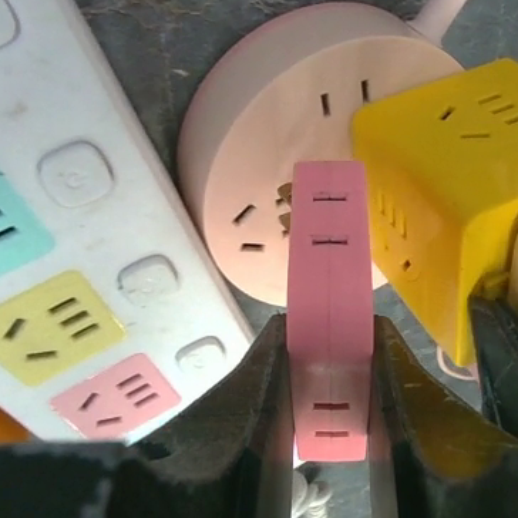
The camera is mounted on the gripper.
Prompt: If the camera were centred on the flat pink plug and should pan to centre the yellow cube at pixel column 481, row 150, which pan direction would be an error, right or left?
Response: left

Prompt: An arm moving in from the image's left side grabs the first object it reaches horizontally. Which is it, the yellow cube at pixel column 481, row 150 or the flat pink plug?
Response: the flat pink plug

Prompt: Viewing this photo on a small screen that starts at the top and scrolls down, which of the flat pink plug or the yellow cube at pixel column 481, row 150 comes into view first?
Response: the yellow cube

